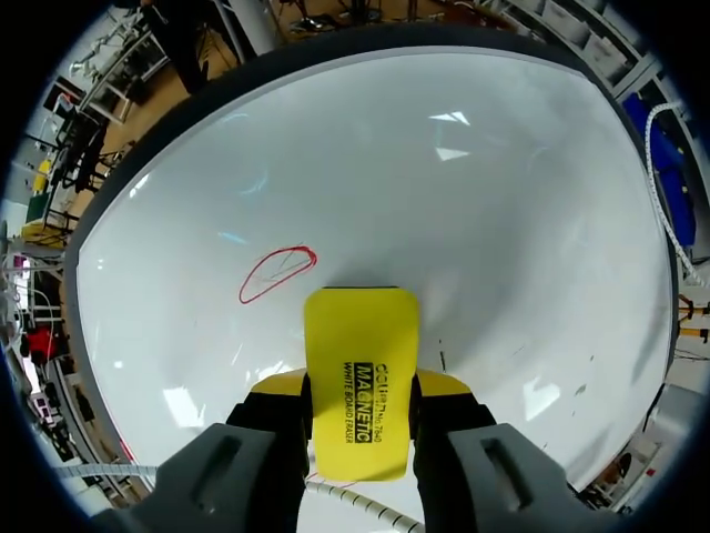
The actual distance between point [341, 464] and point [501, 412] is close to 11 centimeters.
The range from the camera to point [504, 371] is 12 centimeters.
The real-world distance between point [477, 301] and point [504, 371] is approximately 5 centimeters.
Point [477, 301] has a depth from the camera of 12 centimeters.
